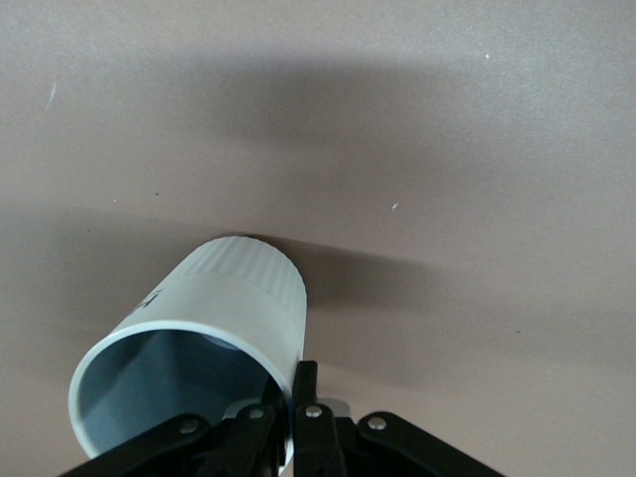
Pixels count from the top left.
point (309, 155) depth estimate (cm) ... 19.5
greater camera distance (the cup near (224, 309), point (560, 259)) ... point (560, 259)
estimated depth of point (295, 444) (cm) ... 9.7
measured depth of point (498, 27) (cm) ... 16.0
